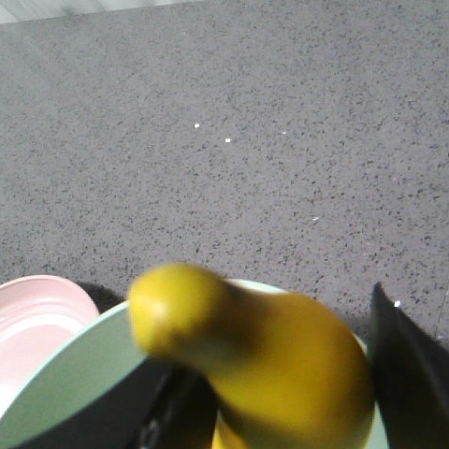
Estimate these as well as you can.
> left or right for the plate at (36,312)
Left
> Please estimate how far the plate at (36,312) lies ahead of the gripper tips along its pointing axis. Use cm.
20 cm
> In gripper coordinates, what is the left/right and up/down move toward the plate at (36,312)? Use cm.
19 cm left, then 12 cm down
